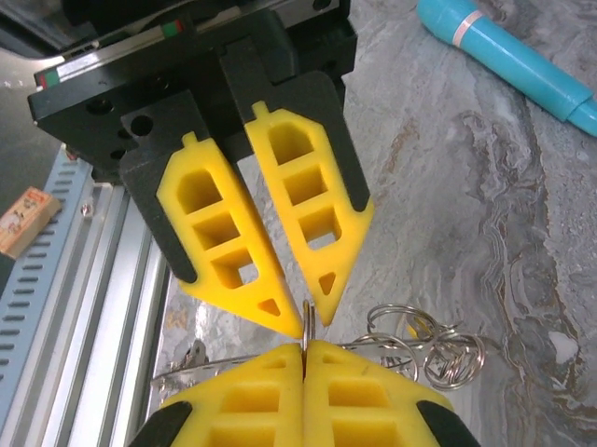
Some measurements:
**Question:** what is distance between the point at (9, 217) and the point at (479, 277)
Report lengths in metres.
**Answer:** 0.39 m

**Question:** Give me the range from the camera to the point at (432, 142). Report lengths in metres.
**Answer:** 0.34 m

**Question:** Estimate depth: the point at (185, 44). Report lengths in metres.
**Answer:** 0.10 m

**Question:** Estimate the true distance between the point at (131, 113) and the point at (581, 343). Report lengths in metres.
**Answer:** 0.31 m

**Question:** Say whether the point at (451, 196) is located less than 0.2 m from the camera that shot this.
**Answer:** no

